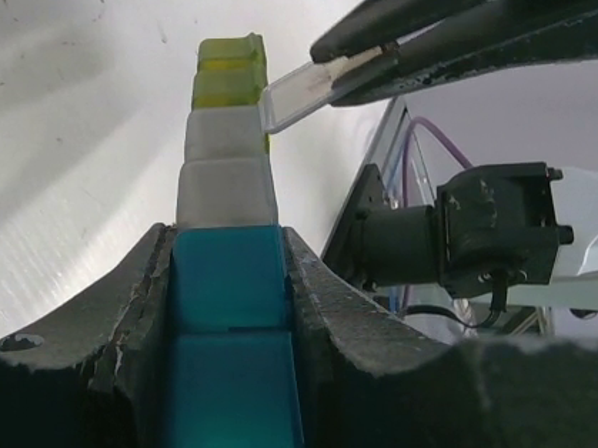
[request] Given the gripper's current pointing direction, how far ahead of the fingertips is the strip located at column 227, row 159? Tell me briefly.
[reply] Close to 1.1 cm.
